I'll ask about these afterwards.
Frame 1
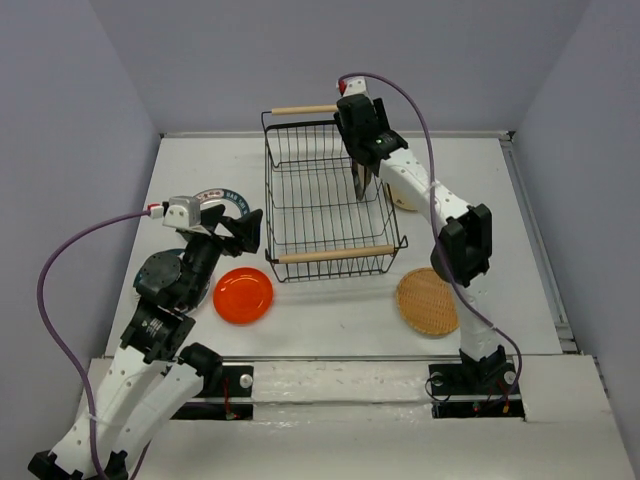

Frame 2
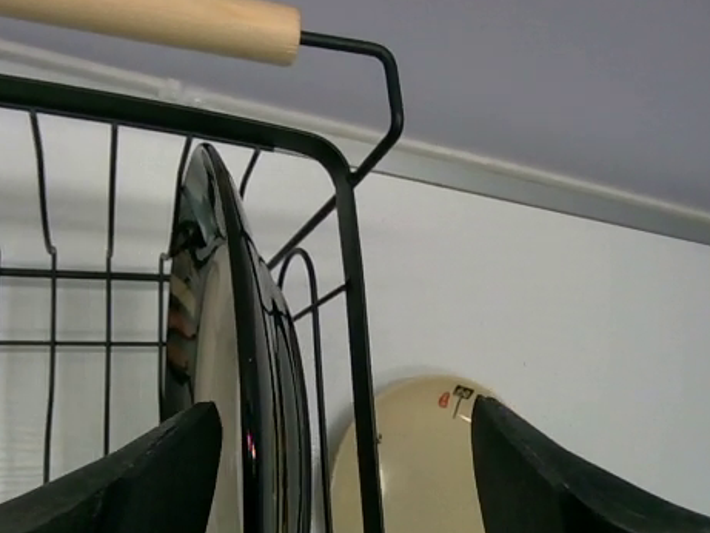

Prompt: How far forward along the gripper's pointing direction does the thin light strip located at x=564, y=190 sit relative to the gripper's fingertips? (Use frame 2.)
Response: 32.2 centimeters

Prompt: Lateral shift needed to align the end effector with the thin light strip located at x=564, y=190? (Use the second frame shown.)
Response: right by 16.7 centimeters

